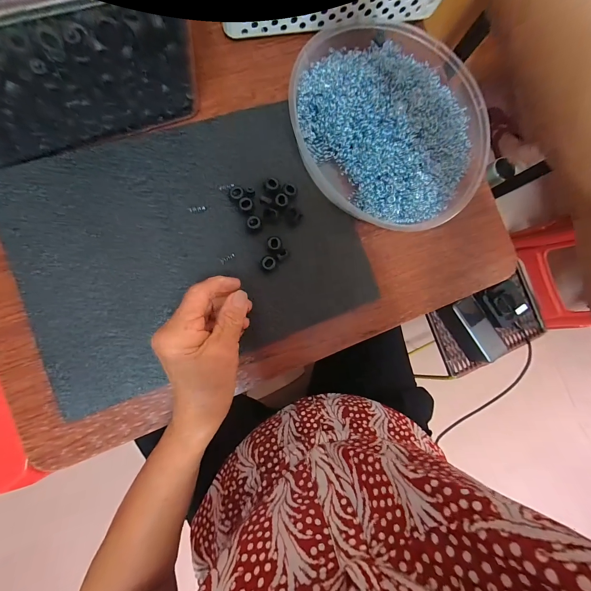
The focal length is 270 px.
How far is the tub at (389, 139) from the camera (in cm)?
30.7
